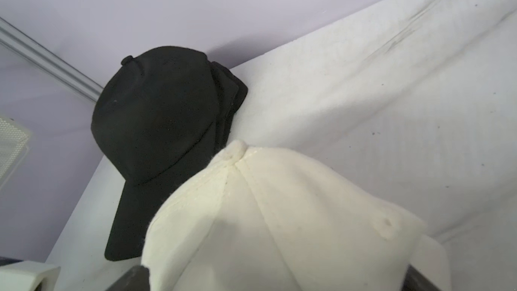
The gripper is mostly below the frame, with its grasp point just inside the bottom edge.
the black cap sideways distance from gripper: left by 102 mm
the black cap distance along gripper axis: 183 mm
